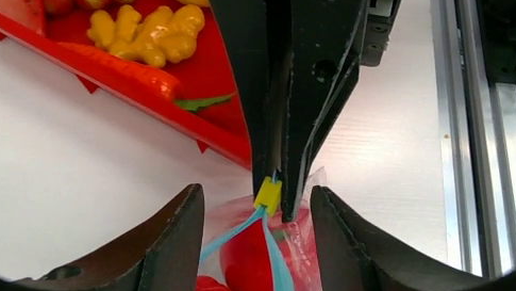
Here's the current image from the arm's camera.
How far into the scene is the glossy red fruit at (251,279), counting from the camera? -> about 0.240 m
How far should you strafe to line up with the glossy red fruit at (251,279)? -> left by 0.007 m
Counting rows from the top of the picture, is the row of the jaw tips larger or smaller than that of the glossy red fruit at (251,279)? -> smaller
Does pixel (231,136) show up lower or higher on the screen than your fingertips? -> higher
